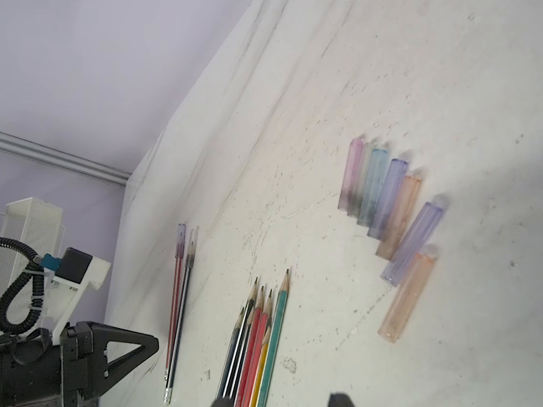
Distance of the surface at (368,319) from the lens? No need to be exact. Tell me briefly.
190 millimetres.
Of the surface at (403,51) and the surface at (59,120), which has the smaller depth? Answer in a sentence.
The surface at (403,51) is nearer.
Distance from the surface at (39,99) to the surface at (59,120)? No need to be exact. Tell me briefly.
approx 61 millimetres
From where this photo was taken, how far away is the surface at (194,205)? No need to be exact. Answer in a sentence.
It's roughly 460 millimetres from the lens.
